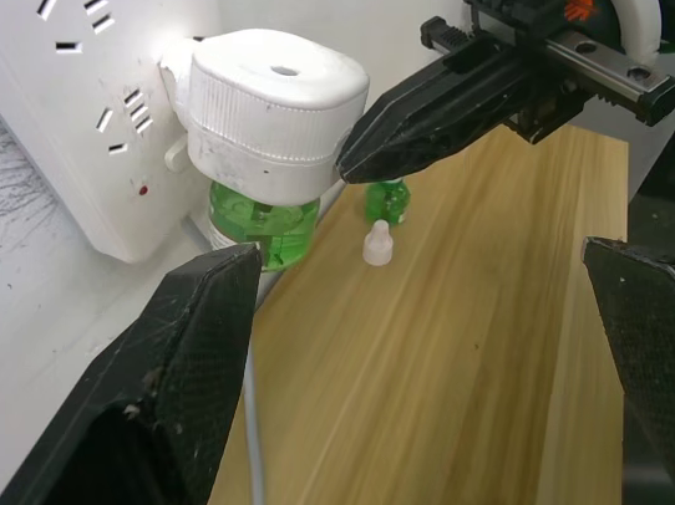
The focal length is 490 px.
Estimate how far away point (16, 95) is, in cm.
12.8
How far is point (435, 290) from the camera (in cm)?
42.8
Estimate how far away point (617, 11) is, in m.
0.173
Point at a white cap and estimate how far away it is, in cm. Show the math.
Location: (379, 245)
Opposite edges: (377, 220), (377, 266)
Apparent span = 266 − 220 = 46 px
True span ≈ 4.2 cm
Distance = focal length × true span ÷ apparent span = 490 × 4.2 ÷ 46 = 44.7 cm
